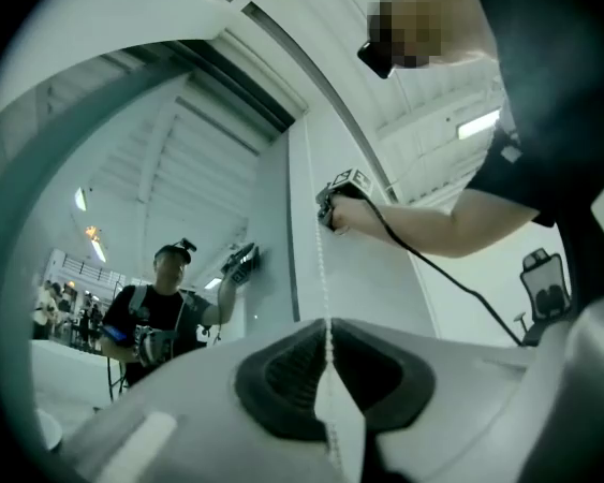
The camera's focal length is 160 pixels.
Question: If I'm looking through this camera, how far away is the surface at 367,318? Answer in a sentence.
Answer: Looking through the camera, the surface at 367,318 is about 32.1 cm away.

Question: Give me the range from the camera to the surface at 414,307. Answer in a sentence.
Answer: The z-distance from the camera to the surface at 414,307 is 26.3 cm.

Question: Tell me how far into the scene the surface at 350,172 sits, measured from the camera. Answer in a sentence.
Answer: From the viewpoint of this photo, the surface at 350,172 is 35.9 cm away.

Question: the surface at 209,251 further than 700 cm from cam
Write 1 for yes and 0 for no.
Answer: 0

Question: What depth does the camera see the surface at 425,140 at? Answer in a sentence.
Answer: From the viewpoint of this photo, the surface at 425,140 is 139.4 cm away.

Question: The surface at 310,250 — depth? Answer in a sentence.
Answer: The camera is separated from the surface at 310,250 by 51.1 cm.

